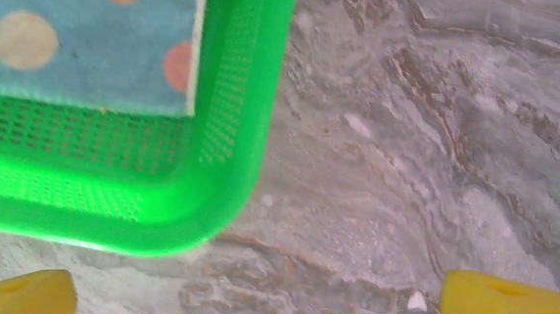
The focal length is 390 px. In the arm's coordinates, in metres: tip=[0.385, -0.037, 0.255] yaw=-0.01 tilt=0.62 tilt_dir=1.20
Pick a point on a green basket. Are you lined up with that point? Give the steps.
Green basket: at (247, 108)
Where the gripper would land, going straight down: (199, 237)
Offset right in the image ≈ 0.029 m
Offset up in the image ≈ 0.080 m
Image right, in the arm's axes = (cos(yaw), sin(yaw)) = (cos(-0.01), sin(-0.01)) = (1.000, -0.010)
Image up, in the arm's axes = (-sin(yaw), cos(yaw)) = (0.010, 1.000)
Move = offset right · image right + offset up · image up = 0.029 · (1.000, -0.010) + 0.080 · (0.010, 1.000) = (0.030, 0.080) m
Target = tip + move = (0.385, -0.037) + (0.030, 0.080) = (0.415, 0.043) m
Length of the move = √(0.030² + 0.080²) = 0.085 m
Lined up (within 0.02 m)? 0.085 ≥ 0.02, so no
